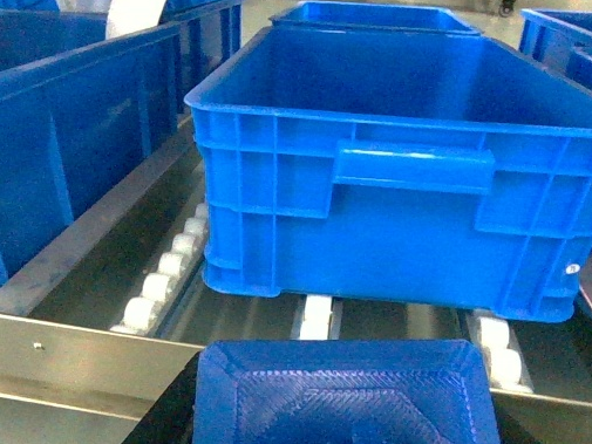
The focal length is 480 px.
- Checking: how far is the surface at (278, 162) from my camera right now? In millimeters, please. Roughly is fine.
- Maybe 335 millimetres.
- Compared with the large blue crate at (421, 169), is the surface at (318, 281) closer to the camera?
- nope
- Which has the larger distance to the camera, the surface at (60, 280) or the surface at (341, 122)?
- The farther one is the surface at (60, 280).
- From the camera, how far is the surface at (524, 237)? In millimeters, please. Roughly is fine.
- 349 millimetres or so.
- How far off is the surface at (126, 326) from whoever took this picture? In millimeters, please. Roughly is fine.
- About 379 millimetres from the camera.
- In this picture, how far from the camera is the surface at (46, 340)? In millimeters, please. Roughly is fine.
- Roughly 339 millimetres from the viewpoint.
